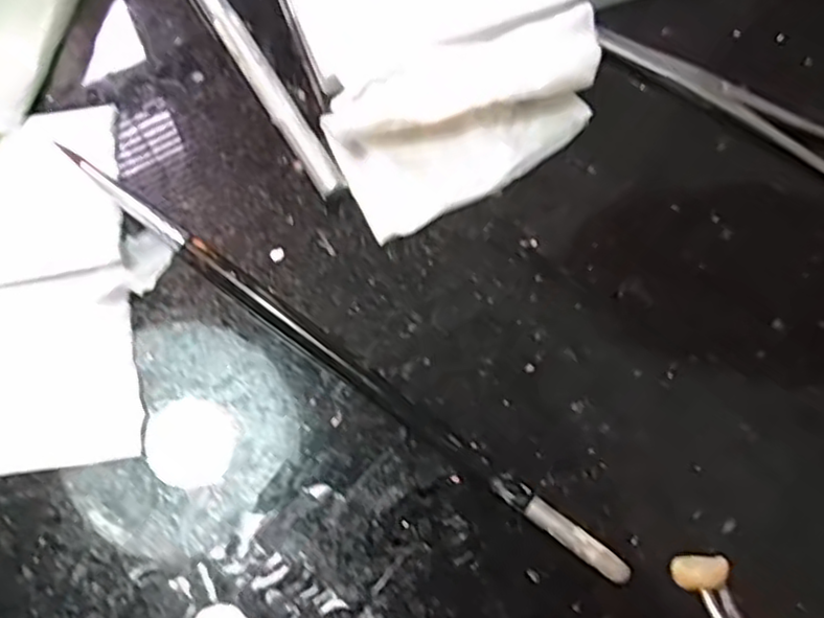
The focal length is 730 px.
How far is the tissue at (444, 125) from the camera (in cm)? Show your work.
Edges: (343, 177), (600, 53)
Physical size parallel to the image plane: about 8.1 cm
Size in pixels = sqrt((600 - 343)^2 + (177 - 53)^2) = 285 px
Distance from the camera = focal length * physical size / size in pixels = 730 * 8.1 / 285 = 20.7 cm
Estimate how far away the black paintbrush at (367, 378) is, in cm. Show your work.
Edges: (53, 141), (630, 579)
Physical size parallel to the image plane: about 19.2 cm
Size in pixels = sqrt((630 - 53)^2 + (579 - 141)^2) = 724 px
Distance from the camera = focal length * physical size / size in pixels = 730 * 19.2 / 724 = 19.4 cm
